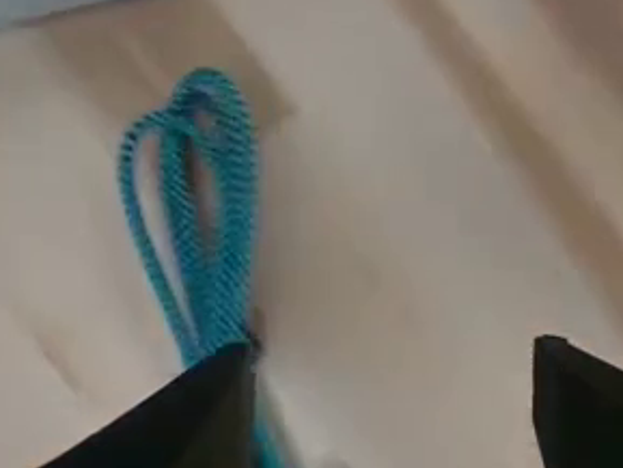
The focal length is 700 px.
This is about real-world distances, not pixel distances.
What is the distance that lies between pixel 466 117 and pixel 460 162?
10mm

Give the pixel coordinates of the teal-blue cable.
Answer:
(195,203)

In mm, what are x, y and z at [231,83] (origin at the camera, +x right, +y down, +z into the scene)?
(-18, -35, 163)

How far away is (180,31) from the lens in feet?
0.540

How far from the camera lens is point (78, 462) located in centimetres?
6.7

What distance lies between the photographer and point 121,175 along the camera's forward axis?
0.167 metres

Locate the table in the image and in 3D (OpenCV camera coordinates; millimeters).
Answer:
(535, 95), at (50, -31, 155)

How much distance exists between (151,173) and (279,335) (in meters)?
0.049

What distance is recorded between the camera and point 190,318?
16.7cm

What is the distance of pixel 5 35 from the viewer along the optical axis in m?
0.169

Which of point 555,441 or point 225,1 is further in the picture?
point 225,1

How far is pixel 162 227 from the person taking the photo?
0.167 m

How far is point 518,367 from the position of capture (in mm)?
159

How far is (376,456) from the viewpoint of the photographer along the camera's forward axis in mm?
164

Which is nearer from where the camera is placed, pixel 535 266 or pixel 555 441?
pixel 555 441

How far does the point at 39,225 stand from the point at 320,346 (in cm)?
7.4

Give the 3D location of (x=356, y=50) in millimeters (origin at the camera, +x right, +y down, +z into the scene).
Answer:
(10, -42, 159)

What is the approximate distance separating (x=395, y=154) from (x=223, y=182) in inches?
1.58
